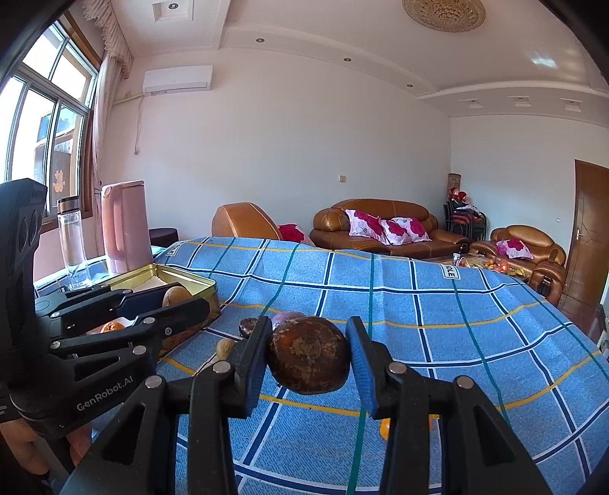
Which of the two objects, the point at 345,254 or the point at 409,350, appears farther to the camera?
the point at 345,254

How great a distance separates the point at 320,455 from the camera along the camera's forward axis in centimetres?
13.2

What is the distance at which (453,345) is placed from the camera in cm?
24.8

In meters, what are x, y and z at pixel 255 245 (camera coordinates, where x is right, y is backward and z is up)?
(-0.112, -0.496, 0.037)

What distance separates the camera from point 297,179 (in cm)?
265.0

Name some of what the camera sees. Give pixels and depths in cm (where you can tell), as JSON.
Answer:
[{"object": "purple round fruit", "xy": [287, 315]}, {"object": "large dark brown fruit", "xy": [310, 356], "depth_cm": 9.7}, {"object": "pink jug", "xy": [124, 225], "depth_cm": 40.9}, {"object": "small yellow-brown fruit", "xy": [225, 348]}, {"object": "clear bottle", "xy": [74, 244]}]

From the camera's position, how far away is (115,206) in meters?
0.36

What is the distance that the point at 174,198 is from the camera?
2160 millimetres

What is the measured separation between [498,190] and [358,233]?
9.331ft

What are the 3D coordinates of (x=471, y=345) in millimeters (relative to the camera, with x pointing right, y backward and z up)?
(219, -240, -110)

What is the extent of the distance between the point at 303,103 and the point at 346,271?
277.3 cm

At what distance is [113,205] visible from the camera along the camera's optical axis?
353 mm

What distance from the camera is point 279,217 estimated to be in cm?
270.2

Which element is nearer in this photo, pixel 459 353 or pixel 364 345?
pixel 364 345

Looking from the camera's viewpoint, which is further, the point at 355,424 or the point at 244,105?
the point at 244,105

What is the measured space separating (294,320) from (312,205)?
2804 mm

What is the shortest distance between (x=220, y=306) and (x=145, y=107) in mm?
2724

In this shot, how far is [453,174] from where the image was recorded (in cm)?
359.0
